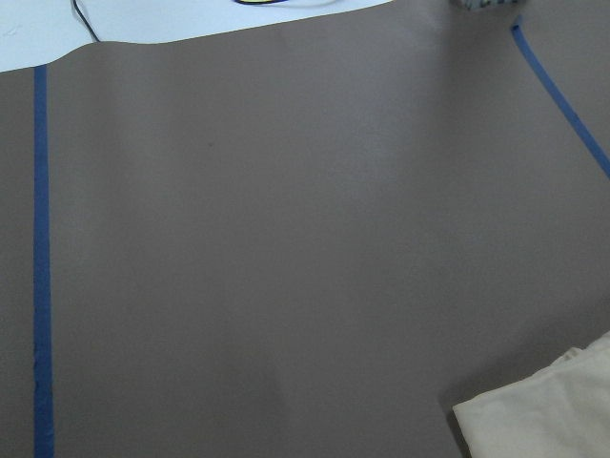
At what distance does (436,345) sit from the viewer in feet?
0.860

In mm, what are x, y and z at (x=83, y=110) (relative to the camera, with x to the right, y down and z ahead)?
(-170, -93, 340)

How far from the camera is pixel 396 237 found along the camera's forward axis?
11.61 inches

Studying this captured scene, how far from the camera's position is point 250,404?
0.245 m

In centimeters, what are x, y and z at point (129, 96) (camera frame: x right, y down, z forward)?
(-13.8, -10.5, 34.7)

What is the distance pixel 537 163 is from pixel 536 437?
0.188 m

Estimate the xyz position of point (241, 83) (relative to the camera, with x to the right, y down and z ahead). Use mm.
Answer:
(-51, -119, 356)

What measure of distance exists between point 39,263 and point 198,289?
0.340ft

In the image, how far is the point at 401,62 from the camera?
1.215 feet

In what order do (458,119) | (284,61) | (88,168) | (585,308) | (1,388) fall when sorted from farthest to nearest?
(284,61), (458,119), (88,168), (585,308), (1,388)

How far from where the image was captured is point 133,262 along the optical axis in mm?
283

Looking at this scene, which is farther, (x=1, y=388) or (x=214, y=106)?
(x=214, y=106)

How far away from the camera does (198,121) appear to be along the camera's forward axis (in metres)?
0.337

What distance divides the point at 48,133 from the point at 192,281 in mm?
168

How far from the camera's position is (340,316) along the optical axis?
0.269 metres

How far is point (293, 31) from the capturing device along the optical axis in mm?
385

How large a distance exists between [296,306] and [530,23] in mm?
336

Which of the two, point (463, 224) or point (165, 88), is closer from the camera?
point (463, 224)

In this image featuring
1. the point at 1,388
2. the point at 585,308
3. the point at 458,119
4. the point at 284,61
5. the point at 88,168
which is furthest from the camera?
the point at 284,61

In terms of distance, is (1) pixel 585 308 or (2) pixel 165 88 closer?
(1) pixel 585 308

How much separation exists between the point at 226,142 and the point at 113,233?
4.01 inches

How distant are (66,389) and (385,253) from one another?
0.204 m

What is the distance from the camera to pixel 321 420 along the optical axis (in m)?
0.242
